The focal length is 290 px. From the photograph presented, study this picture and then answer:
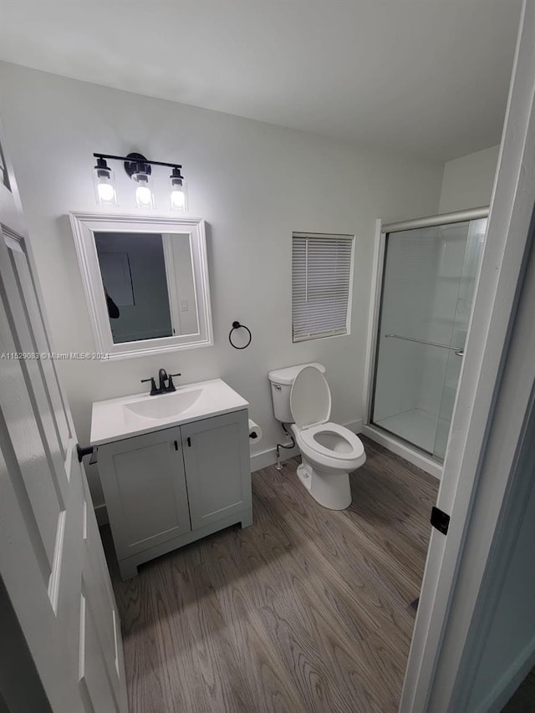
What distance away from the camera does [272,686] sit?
44.1 inches

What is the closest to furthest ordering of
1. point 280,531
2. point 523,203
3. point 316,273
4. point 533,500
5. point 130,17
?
1. point 523,203
2. point 533,500
3. point 130,17
4. point 280,531
5. point 316,273

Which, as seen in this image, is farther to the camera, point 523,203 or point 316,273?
point 316,273

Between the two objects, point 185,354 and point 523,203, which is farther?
point 185,354

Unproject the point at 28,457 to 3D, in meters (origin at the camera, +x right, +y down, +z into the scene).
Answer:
(-0.38, 0.16, 0.46)

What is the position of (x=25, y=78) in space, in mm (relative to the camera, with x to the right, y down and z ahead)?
(-1048, -1201, 1258)

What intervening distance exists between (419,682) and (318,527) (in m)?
0.95

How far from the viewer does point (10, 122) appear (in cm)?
126

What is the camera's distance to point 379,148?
2180 millimetres

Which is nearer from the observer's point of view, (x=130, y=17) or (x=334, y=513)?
(x=130, y=17)

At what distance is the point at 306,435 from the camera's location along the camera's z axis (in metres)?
2.04

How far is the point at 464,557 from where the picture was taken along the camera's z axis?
69 cm

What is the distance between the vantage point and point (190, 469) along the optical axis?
153cm

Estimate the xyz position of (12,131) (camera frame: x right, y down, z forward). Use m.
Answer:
(-1.11, -0.98, 1.27)

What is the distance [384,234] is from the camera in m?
2.39

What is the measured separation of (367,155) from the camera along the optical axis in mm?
2158

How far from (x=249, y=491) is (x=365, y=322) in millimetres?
1711

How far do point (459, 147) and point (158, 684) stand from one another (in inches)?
141

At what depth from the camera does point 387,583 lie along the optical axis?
1.47 meters

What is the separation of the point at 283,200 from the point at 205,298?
33.8 inches

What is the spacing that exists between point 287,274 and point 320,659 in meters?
2.04

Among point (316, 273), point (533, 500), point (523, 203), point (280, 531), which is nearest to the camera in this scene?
point (523, 203)

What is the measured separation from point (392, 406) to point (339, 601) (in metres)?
1.83
